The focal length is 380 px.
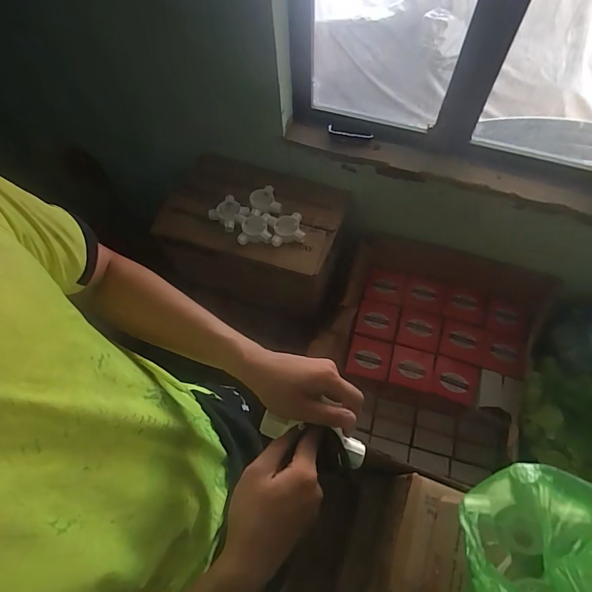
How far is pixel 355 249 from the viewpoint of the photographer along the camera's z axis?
3.514ft

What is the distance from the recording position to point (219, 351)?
1.318 feet

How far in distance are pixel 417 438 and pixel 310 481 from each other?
95.9 centimetres

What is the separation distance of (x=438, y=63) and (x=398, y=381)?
1914 millimetres

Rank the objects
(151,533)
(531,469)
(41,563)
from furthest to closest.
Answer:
(531,469) > (151,533) > (41,563)

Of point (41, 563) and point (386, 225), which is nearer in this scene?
point (41, 563)

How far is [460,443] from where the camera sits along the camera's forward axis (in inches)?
44.61

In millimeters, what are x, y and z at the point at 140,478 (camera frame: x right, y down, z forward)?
(-133, 156, 328)

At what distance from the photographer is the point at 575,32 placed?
1919 millimetres

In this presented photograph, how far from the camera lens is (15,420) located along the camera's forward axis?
0.222 metres

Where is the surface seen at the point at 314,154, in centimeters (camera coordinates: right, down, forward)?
(4.9, -37.6, 101.7)

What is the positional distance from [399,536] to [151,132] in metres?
1.325

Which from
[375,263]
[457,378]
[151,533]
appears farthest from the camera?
[375,263]

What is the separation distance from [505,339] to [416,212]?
47.2 cm

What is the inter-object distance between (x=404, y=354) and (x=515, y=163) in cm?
57.7

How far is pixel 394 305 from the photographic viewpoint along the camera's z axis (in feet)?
3.964

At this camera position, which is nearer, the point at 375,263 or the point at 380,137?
the point at 380,137

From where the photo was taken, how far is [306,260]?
0.969m

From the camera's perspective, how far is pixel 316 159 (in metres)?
1.030

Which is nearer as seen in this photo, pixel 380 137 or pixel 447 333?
pixel 380 137

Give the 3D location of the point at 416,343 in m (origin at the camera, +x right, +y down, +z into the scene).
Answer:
(0.362, 0.143, 1.150)

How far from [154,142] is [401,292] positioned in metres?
0.963

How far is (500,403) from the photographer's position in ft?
3.559
